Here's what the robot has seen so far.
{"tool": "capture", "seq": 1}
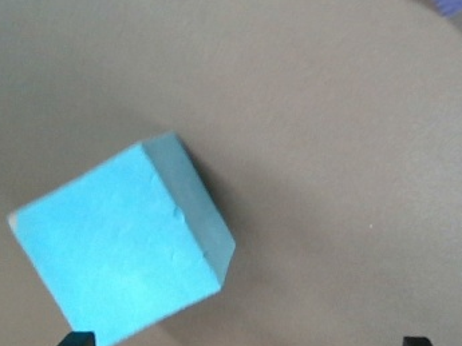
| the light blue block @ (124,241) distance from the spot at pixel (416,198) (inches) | 5 |
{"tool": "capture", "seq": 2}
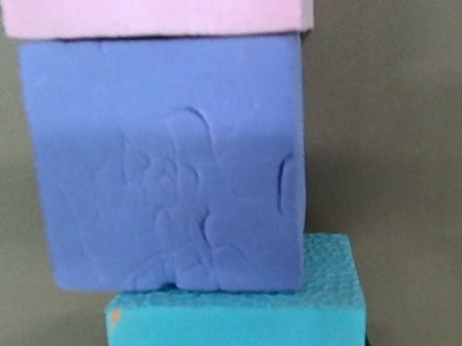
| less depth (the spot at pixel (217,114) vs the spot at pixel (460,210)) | spot at pixel (217,114) |
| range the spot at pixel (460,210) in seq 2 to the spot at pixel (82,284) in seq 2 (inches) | 5 |
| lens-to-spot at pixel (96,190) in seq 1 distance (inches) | 8 |
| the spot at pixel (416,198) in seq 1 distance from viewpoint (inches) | 9 |
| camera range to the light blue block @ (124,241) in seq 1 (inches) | 8 |
